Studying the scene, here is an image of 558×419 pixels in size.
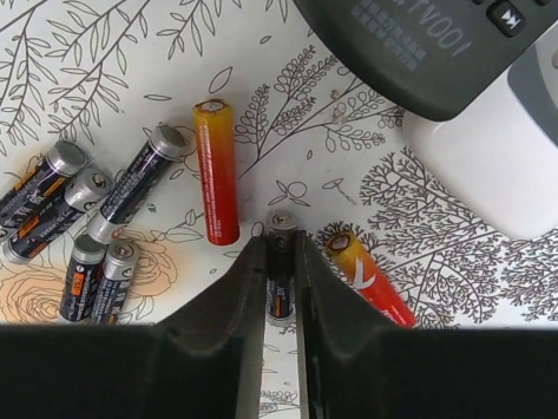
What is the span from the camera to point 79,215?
13.9 cm

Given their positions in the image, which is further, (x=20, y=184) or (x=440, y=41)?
(x=20, y=184)

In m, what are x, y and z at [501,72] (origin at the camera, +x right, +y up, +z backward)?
(0.046, 0.028, -0.094)

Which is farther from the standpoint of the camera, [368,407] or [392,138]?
[392,138]

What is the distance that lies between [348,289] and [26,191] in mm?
95

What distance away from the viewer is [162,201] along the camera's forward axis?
0.143m

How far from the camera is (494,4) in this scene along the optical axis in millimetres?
86

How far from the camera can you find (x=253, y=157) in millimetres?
134

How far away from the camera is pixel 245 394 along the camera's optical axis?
83mm

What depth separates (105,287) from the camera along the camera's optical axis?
15.2 centimetres

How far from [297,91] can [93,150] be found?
2.43 inches

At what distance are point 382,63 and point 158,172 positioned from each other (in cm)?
6.7

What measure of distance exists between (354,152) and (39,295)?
0.404 feet

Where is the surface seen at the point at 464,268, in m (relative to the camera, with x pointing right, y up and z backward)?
(0.062, -0.020, -0.155)

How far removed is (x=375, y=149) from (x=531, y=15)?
0.053 m

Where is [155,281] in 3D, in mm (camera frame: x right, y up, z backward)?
(-43, -25, -163)

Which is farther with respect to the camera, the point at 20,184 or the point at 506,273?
the point at 506,273

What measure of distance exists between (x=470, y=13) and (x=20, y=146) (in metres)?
0.124

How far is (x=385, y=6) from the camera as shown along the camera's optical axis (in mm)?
87

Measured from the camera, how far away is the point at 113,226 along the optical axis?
0.452 feet

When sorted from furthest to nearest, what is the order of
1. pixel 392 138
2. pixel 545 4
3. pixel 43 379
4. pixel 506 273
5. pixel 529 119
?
pixel 506 273, pixel 392 138, pixel 529 119, pixel 545 4, pixel 43 379

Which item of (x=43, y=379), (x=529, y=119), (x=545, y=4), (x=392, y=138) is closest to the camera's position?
(x=43, y=379)

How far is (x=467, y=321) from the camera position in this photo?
16.9 cm
